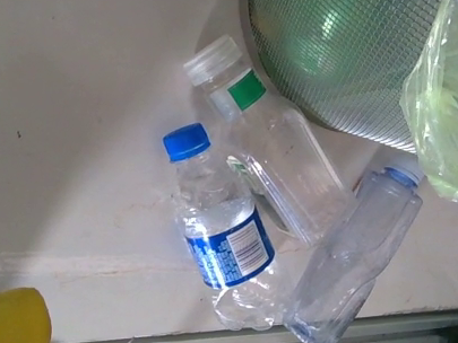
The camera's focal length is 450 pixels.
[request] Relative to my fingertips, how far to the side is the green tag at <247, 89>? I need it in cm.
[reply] 1.4 centimeters to the left
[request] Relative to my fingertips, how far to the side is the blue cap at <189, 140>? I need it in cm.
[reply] 5.3 centimeters to the left
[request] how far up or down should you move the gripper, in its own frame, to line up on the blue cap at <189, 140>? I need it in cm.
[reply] 5.7 centimeters down
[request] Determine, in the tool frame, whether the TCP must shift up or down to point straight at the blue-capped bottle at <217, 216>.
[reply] down
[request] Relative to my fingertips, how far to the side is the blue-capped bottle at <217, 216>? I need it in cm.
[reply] 3.3 centimeters to the left
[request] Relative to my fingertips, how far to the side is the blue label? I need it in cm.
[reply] 2.5 centimeters to the left
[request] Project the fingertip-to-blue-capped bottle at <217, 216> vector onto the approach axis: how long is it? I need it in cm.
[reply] 18.5 centimeters
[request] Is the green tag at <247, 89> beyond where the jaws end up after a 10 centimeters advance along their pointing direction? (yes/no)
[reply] yes
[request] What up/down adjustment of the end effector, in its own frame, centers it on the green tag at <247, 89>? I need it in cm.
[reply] 2.8 centimeters down
